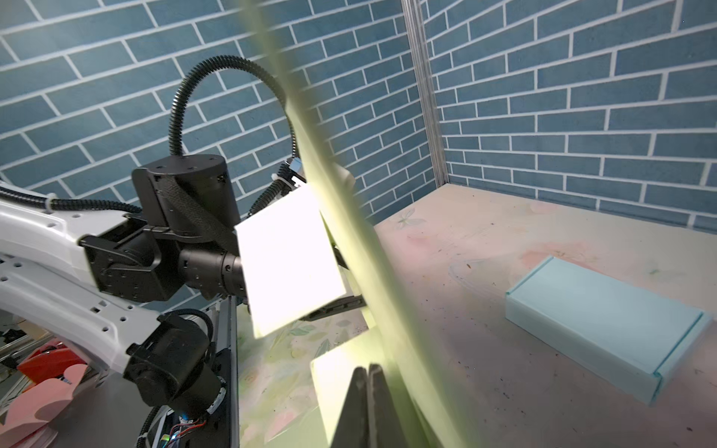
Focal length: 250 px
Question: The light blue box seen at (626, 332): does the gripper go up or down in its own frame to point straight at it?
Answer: Down

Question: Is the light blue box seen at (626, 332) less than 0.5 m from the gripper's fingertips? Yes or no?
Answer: Yes

